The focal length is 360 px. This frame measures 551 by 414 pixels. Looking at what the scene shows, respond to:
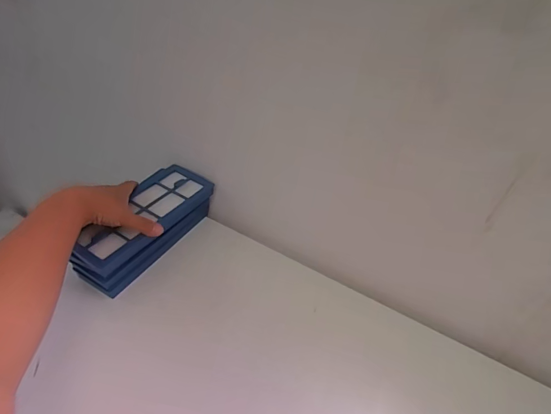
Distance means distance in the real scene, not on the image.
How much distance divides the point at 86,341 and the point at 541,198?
52.9cm

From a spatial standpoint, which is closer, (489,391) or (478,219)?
(478,219)

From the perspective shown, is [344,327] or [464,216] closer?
[464,216]

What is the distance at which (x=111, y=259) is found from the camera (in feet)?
1.460

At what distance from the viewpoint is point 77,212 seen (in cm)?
37.2

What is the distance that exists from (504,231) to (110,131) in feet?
3.073

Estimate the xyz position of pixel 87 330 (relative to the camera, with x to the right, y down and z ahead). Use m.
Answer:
(-0.236, 0.154, 0.446)

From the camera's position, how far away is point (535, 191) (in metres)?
0.335

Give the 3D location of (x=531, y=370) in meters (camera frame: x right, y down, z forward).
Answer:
(0.326, 0.207, 0.452)

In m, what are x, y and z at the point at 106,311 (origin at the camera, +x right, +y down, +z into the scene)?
(-0.222, 0.136, 0.465)

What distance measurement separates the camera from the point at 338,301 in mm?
491

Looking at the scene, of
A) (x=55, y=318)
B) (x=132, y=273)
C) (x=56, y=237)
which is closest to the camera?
(x=56, y=237)

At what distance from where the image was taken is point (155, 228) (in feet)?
1.515

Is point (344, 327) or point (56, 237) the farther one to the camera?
point (344, 327)

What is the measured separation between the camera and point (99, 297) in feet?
1.517

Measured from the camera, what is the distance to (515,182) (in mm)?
341

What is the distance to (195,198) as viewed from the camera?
0.543 meters

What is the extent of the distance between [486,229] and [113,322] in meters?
0.466

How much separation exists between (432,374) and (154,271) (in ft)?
1.284

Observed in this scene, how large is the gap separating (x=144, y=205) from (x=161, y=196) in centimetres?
3.2

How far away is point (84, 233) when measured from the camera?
0.447 meters

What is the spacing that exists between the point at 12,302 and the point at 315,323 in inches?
13.49

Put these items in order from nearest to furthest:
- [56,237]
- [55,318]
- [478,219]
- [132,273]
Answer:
[56,237] → [478,219] → [55,318] → [132,273]
